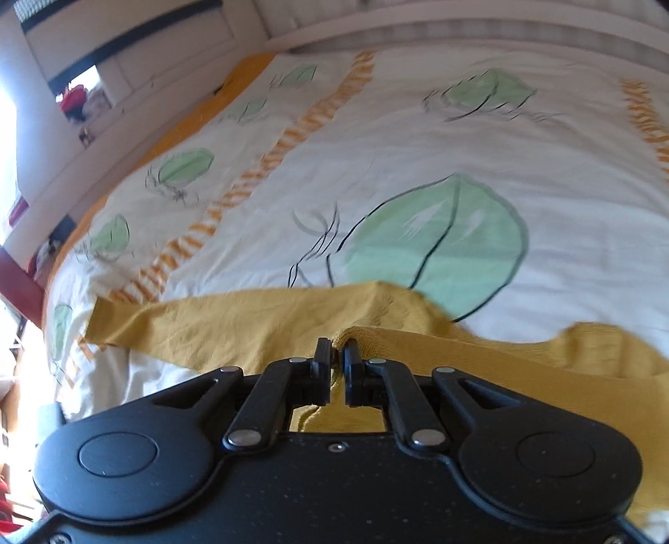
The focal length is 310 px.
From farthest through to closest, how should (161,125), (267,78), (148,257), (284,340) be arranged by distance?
(267,78) > (161,125) > (148,257) > (284,340)

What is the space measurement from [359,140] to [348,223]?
24.6cm

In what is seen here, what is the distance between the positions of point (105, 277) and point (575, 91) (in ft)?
3.544

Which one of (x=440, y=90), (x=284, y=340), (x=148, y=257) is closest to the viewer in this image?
(x=284, y=340)

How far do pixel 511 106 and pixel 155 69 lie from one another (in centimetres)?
105.5

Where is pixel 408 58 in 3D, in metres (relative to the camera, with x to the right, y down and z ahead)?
(0.208, -0.647, 0.757)

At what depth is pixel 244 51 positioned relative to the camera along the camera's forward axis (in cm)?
96.5

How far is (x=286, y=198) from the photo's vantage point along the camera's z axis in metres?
0.524

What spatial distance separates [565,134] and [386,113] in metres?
0.391

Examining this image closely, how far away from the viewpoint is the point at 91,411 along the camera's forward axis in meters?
0.299

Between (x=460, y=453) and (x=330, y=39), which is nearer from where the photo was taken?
(x=460, y=453)

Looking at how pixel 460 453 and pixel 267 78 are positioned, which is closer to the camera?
pixel 460 453

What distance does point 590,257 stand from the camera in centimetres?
26.1

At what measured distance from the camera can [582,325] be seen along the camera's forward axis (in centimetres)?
22.0

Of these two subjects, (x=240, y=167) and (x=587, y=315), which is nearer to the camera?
(x=587, y=315)

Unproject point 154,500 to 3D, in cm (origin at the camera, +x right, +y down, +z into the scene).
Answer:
(-3.0, 3.7, 3.4)

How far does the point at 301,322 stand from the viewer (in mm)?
343

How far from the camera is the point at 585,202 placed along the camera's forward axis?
306 mm

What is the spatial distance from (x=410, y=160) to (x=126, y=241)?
1.913 feet

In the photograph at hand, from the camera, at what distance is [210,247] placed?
496mm

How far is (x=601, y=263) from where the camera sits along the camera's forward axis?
0.823 feet

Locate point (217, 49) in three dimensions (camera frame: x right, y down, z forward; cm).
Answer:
(-45.8, -84.6, 88.5)

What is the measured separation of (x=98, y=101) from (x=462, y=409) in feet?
3.652
